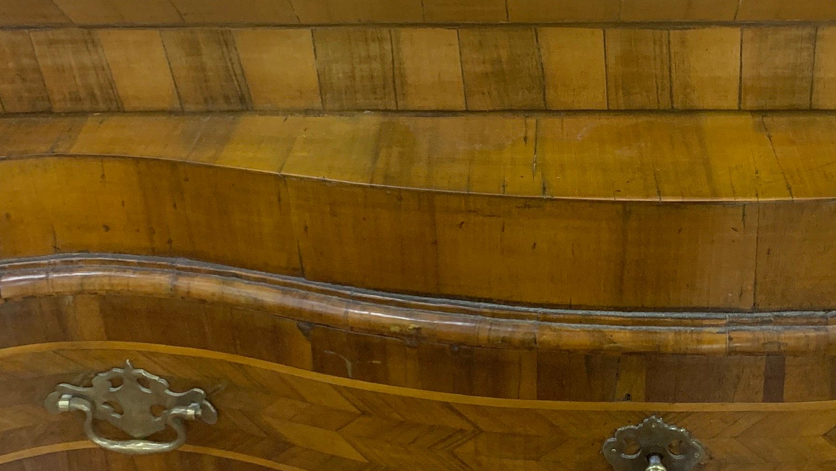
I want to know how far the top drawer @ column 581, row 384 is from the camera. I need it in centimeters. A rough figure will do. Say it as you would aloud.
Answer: Ninety-six centimetres
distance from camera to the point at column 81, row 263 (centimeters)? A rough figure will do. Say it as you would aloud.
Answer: Ninety-six centimetres
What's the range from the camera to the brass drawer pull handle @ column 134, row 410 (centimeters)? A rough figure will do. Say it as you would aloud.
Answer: One hundred centimetres
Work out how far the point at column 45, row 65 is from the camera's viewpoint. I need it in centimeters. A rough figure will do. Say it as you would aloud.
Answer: Ninety-four centimetres
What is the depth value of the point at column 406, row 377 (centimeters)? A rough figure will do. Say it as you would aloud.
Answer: Ninety-six centimetres
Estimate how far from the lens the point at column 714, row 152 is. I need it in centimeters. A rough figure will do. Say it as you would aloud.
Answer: Ninety-two centimetres
